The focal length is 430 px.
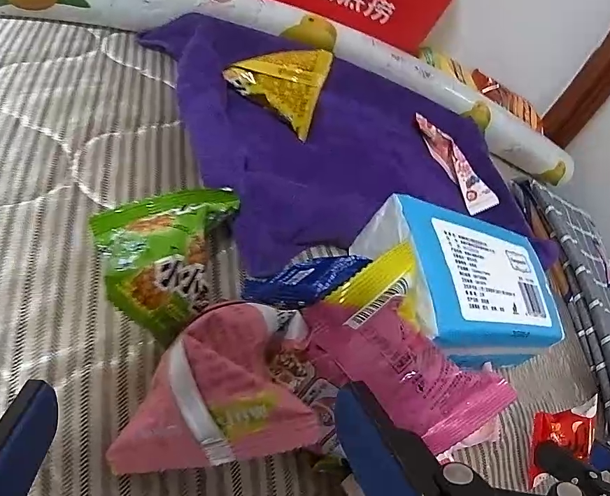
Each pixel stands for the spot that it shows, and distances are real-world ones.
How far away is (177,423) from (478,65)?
0.731 meters

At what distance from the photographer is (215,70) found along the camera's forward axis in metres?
0.272

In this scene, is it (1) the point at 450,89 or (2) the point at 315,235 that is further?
(1) the point at 450,89

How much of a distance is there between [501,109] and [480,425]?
0.480 m

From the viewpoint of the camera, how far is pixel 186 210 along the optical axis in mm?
180

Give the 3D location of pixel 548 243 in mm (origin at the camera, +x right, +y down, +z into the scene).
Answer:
(251, -8, 388)

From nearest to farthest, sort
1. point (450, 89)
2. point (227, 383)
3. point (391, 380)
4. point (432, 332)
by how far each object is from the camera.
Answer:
point (227, 383)
point (391, 380)
point (432, 332)
point (450, 89)

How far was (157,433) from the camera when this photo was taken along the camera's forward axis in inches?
4.89

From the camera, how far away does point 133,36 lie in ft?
1.071

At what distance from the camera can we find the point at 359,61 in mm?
404

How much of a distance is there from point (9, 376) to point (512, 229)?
1.424 ft

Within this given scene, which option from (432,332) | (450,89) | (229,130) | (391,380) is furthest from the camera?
(450,89)

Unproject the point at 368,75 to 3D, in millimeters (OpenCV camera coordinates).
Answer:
(72, -175, 415)

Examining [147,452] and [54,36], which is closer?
[147,452]

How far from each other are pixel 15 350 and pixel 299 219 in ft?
0.520

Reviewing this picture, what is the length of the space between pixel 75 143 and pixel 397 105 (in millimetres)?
334

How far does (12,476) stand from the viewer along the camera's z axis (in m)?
0.065

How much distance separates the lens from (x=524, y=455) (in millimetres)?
270

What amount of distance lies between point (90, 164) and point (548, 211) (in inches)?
19.96

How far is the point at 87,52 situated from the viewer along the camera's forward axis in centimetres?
28.6

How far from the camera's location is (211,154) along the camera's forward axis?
21.7 centimetres

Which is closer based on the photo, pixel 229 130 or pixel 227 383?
pixel 227 383

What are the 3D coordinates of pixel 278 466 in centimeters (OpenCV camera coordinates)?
(-0.8, 9.8, 17.7)
